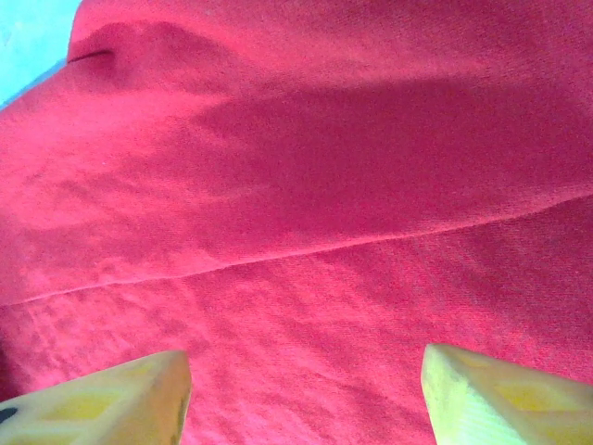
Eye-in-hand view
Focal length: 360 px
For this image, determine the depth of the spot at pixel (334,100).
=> 10.9 cm
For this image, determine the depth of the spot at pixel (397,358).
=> 12.2 cm
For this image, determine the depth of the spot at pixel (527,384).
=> 7.0 cm
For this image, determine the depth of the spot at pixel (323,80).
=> 10.9 cm
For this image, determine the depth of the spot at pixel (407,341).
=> 11.9 cm
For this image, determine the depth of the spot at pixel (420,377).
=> 12.0 cm
